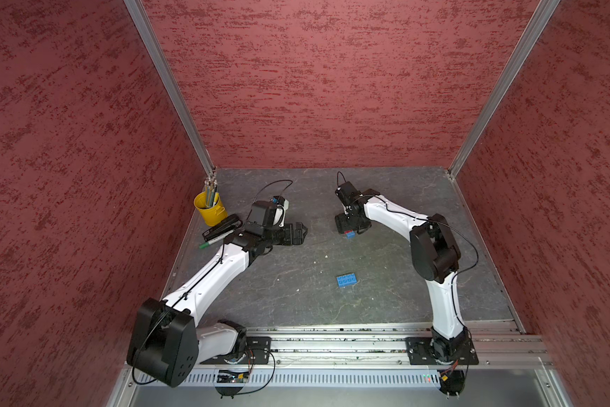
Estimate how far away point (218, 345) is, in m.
0.582
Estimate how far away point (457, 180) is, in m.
1.266
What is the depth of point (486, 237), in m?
1.038
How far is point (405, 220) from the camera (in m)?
0.601
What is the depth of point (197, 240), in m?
1.012
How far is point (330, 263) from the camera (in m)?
0.937
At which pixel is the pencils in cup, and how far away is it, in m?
(211, 193), 0.955 m
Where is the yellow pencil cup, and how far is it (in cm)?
(212, 215), 98.2 cm
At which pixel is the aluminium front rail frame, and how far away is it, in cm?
(311, 365), 73.6 cm
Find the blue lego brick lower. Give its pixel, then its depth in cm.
(348, 279), 88.1 cm
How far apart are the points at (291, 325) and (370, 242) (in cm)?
41.2
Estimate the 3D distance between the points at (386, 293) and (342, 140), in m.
0.646
